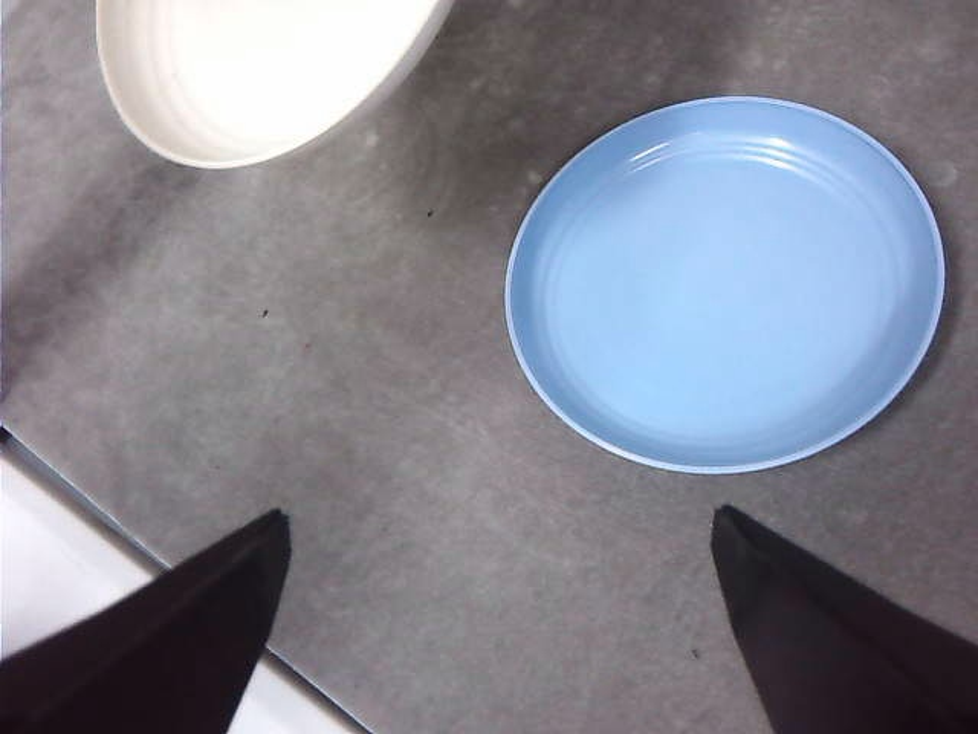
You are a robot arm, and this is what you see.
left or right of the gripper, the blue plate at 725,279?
right
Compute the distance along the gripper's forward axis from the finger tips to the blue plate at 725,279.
23.4 centimeters
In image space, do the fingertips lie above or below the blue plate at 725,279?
below
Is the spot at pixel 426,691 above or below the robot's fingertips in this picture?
below
